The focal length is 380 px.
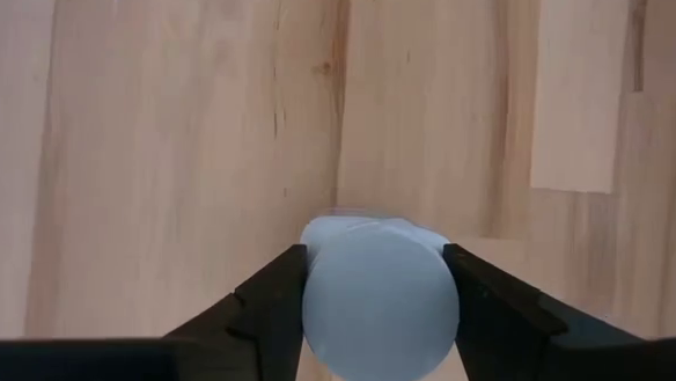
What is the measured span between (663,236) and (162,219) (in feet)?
0.795

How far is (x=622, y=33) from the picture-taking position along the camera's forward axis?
7.19 inches

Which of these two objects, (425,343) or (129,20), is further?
(129,20)

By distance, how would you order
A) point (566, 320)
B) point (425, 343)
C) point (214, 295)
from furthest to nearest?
point (214, 295) → point (425, 343) → point (566, 320)

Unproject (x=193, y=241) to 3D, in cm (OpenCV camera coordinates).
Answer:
(-6.7, 2.4, 17.6)

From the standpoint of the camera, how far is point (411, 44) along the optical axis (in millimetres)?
180

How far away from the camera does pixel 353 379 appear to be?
0.085 m

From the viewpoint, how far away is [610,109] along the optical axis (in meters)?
0.181

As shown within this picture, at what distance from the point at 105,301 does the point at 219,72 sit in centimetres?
12.0

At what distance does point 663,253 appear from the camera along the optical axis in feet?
0.590

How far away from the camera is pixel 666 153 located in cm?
18.1

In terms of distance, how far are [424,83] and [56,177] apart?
0.179 metres

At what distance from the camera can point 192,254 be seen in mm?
176

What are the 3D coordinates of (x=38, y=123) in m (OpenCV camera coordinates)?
(-0.140, -0.031, 0.177)

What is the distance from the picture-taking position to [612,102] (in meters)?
0.182

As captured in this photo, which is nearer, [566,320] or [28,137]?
[566,320]

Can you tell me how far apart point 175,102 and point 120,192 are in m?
0.049

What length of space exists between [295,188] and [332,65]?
0.061 metres

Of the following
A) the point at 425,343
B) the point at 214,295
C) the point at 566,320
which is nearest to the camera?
the point at 566,320

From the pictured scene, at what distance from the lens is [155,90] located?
178 mm

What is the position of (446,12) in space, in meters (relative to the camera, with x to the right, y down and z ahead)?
(0.053, -0.086, 0.181)

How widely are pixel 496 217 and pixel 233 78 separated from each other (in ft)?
0.465
